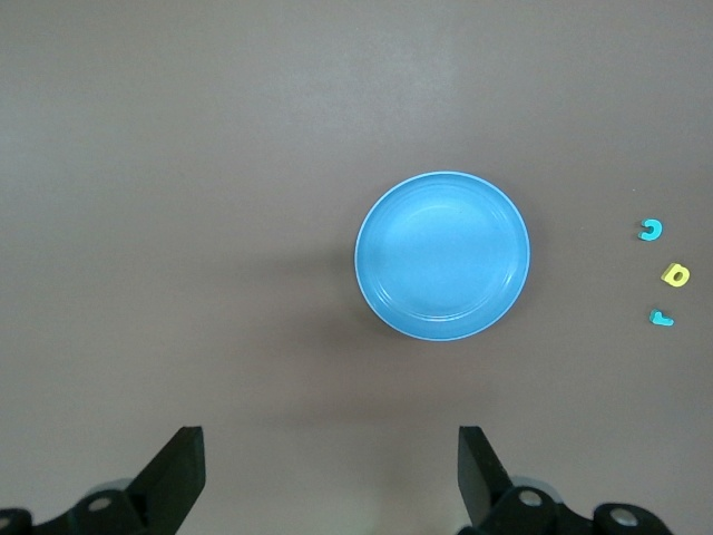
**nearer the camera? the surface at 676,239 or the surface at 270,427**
The surface at 676,239.

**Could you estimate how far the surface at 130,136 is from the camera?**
Approximately 49 cm.

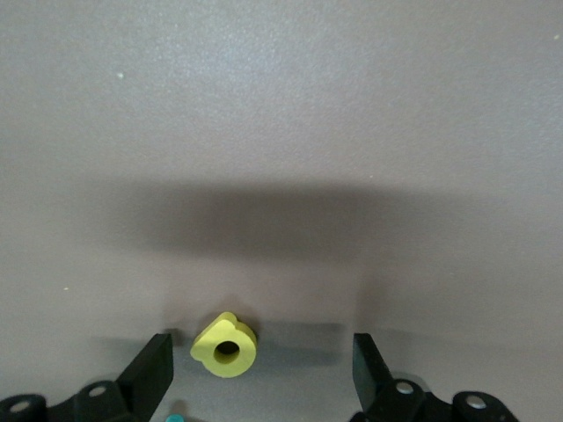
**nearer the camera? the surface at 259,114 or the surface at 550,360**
The surface at 259,114.

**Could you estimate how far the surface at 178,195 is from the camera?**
Approximately 14 cm.

